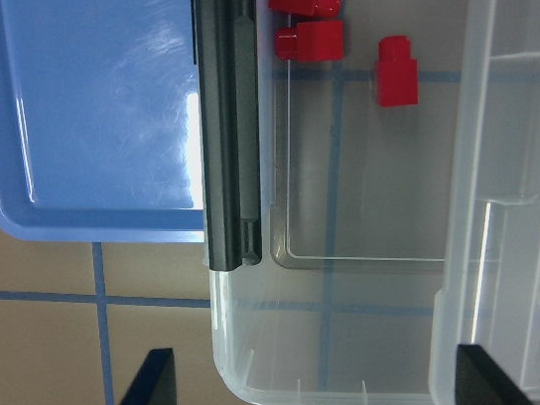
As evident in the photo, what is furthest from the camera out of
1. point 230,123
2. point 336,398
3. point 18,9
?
point 18,9

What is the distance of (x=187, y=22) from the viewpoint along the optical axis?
1.340 feet

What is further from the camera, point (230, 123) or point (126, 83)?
point (126, 83)

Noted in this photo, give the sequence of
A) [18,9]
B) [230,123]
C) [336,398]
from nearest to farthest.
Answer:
[230,123], [336,398], [18,9]

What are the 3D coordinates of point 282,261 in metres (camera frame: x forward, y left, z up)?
(0.467, -0.013, -0.060)

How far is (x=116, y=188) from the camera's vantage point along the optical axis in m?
0.46

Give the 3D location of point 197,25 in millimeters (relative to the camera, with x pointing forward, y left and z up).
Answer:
(245, 39, 95)

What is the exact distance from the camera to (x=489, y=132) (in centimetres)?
42.0

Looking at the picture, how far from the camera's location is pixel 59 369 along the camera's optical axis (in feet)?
1.72

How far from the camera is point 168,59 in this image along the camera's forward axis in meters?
0.42

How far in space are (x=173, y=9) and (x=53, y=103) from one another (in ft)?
0.48

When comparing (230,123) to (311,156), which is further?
(311,156)

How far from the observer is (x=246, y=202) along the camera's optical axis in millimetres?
277

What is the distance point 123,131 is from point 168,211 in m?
0.09

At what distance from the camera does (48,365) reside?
0.52 meters

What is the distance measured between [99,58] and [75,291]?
24.3 centimetres

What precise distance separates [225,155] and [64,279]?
31.6cm

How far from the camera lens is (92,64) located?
16.68 inches

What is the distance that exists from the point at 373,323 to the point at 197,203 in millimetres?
220

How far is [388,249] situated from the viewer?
458mm

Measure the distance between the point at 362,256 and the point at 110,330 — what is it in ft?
0.92

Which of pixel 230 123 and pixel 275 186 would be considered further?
pixel 275 186

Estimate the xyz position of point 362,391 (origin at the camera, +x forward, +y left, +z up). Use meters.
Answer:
(0.313, -0.063, -0.128)
